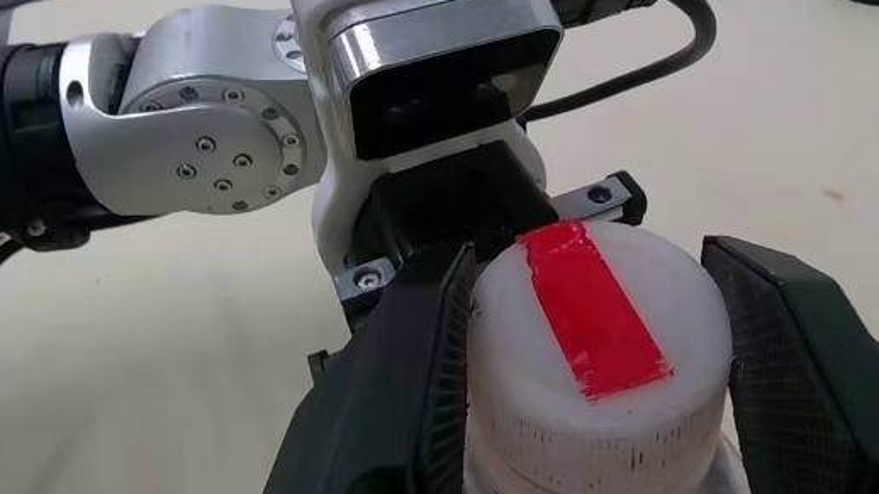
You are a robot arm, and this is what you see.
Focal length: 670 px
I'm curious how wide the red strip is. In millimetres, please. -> About 12 mm
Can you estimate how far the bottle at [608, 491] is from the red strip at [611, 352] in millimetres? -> About 18 mm
